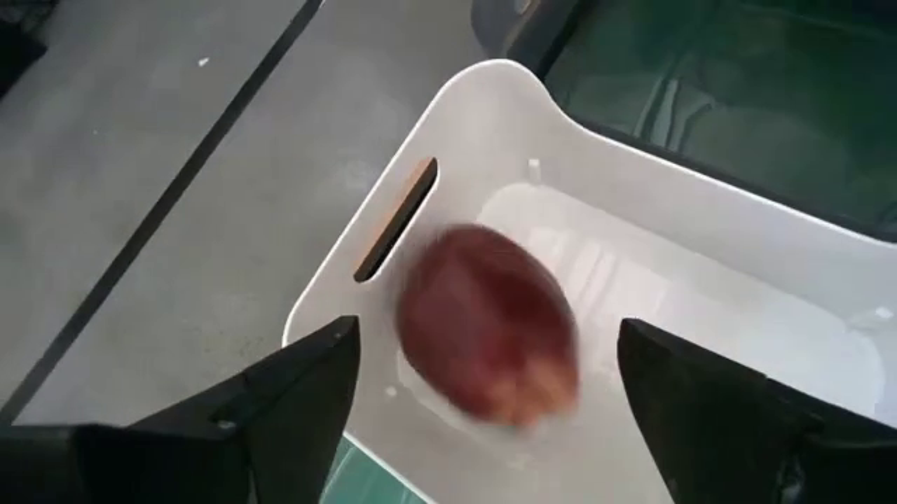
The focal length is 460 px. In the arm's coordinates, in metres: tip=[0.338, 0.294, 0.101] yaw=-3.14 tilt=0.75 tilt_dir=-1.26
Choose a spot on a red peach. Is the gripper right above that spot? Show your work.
Red peach: at (488, 325)
Going straight down, the gripper lands at: (522, 362)
Offset right in the image: about -0.012 m
Offset up in the image: about 0.013 m
Image right, in the arm's axes = (cos(yaw), sin(yaw)) = (cos(-3.14), sin(-3.14)) = (-1.000, -0.002)
Image up, in the arm's axes = (-sin(yaw), cos(yaw)) = (0.002, -1.000)
Move = offset right * image right + offset up * image up = -0.012 * (-1.000, -0.002) + 0.013 * (0.002, -1.000) = (0.012, -0.013) m
Target = tip + move = (0.338, 0.294) + (0.012, -0.013) = (0.350, 0.281) m
Length of the move = sqrt(0.012^2 + (-0.013)^2) = 0.018 m
Lined up (within 0.02 m)? 0.018 < 0.02, so yes
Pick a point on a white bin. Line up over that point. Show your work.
White bin: at (463, 97)
Going straight down, the gripper lands at: (522, 362)
Offset right in the image: about -0.015 m
Offset up in the image: about 0.098 m
Image right, in the arm's axes = (cos(yaw), sin(yaw)) = (cos(-3.14), sin(-3.14)) = (-1.000, -0.002)
Image up, in the arm's axes = (-sin(yaw), cos(yaw)) = (0.002, -1.000)
Move = offset right * image right + offset up * image up = -0.015 * (-1.000, -0.002) + 0.098 * (0.002, -1.000) = (0.015, -0.098) m
Target = tip + move = (0.338, 0.294) + (0.015, -0.098) = (0.353, 0.196) m
Length of the move = sqrt(0.015^2 + (-0.098)^2) = 0.099 m
Lined up already (within 0.02 m)? 0.099 >= 0.02, so no
